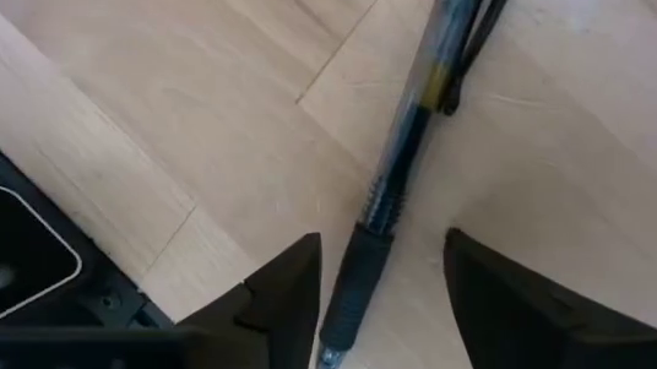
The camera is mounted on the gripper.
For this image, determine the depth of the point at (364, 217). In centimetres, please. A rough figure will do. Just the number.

10

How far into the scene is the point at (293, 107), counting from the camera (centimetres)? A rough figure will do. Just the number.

11

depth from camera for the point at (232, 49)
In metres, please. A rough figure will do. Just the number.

0.11

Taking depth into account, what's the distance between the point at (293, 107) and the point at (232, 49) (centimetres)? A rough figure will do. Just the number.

2

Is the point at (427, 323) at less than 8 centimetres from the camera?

No.

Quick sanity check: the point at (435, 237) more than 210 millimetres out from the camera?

No.

